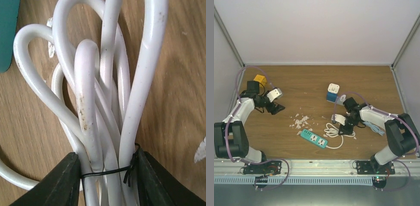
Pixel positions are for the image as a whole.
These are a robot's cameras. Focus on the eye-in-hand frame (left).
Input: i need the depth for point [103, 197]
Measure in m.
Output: 0.088 meters.
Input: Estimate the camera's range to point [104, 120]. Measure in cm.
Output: 8.6 centimeters.
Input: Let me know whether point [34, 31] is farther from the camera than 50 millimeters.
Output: Yes.
